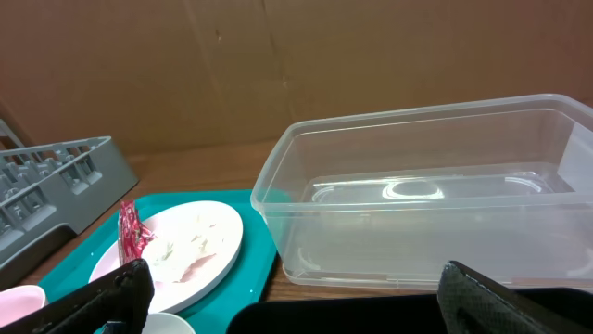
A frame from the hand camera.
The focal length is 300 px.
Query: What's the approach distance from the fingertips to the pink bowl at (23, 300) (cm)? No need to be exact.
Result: around 16 centimetres
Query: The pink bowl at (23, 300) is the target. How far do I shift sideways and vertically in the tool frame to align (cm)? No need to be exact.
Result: 29 centimetres to the left, 20 centimetres down
